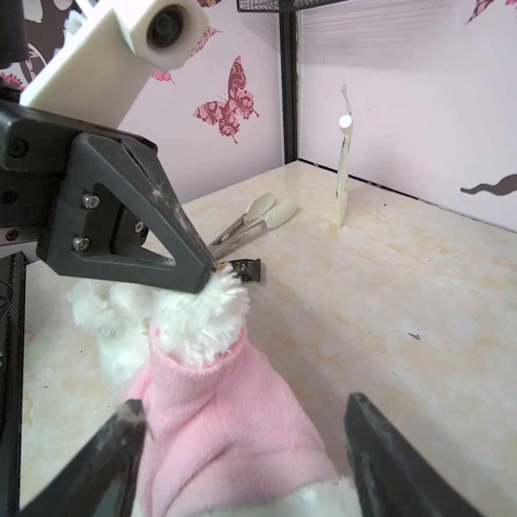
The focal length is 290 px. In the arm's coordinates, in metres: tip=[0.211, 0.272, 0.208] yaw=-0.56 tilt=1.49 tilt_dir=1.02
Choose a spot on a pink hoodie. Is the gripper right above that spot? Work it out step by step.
Pink hoodie: at (226, 430)
Going straight down, the gripper lands at: (254, 482)
Error right in the picture ≈ -0.011 m
Error up in the picture ≈ 0.017 m
Picture right, in the arm's axes = (cos(yaw), sin(yaw)) = (cos(-0.56), sin(-0.56)) = (0.847, -0.531)
Picture up, in the arm's axes = (-sin(yaw), cos(yaw)) = (0.531, 0.847)
Move = error right × picture right + error up × picture up = -0.011 × (0.847, -0.531) + 0.017 × (0.531, 0.847) = (0.000, 0.020) m
New position = tip + move = (0.211, 0.272) + (0.000, 0.020) = (0.211, 0.292) m
Distance to move = √(0.000² + 0.020²) = 0.02000 m
Lined up (within 0.02 m)? 0.02000 ≥ 0.02, so no
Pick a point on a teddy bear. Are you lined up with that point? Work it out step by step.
Teddy bear: at (200, 322)
Going straight down, the gripper lands at: (254, 482)
Error right in the picture ≈ -0.018 m
Error up in the picture ≈ 0.042 m
Picture right, in the arm's axes = (cos(yaw), sin(yaw)) = (cos(-0.56), sin(-0.56)) = (0.847, -0.531)
Picture up, in the arm's axes = (-sin(yaw), cos(yaw)) = (0.531, 0.847)
Move = error right × picture right + error up × picture up = -0.018 × (0.847, -0.531) + 0.042 × (0.531, 0.847) = (0.007, 0.045) m
New position = tip + move = (0.211, 0.272) + (0.007, 0.045) = (0.218, 0.317) m
Distance to move = √(0.007² + 0.045²) = 0.046 m
Lined up (within 0.02 m)? 0.046 ≥ 0.02, so no
